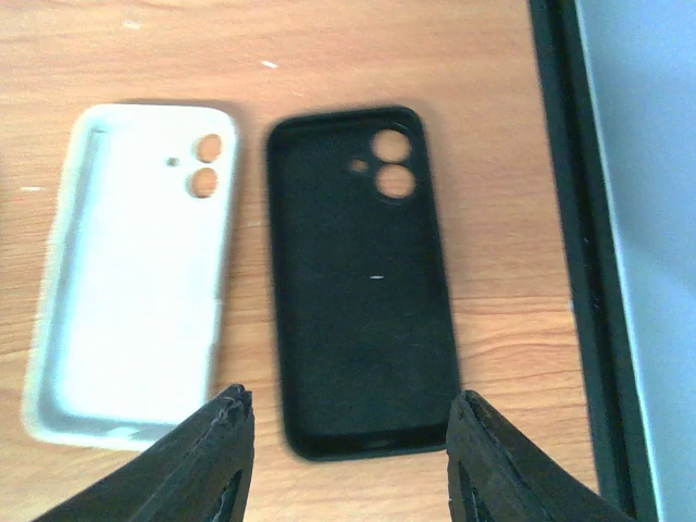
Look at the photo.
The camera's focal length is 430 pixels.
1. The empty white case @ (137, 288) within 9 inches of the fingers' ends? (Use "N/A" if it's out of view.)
yep
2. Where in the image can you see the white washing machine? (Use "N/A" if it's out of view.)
N/A
